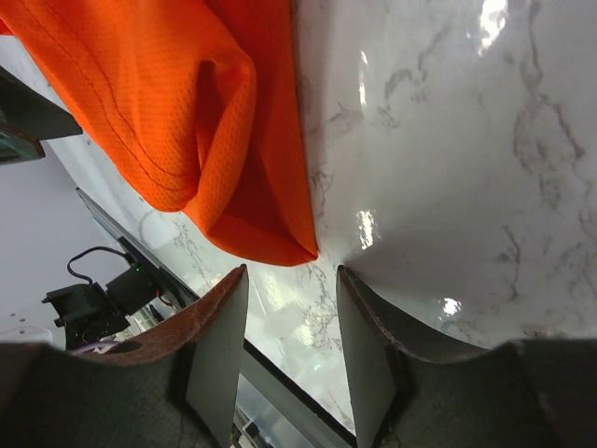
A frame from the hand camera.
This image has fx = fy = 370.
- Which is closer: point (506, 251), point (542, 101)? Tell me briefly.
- Point (542, 101) is in front.
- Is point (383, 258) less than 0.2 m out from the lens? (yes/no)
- Yes.
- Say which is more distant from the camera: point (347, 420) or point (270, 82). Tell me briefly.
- Point (347, 420) is farther.
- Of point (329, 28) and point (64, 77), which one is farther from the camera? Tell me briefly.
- Point (64, 77), by depth.
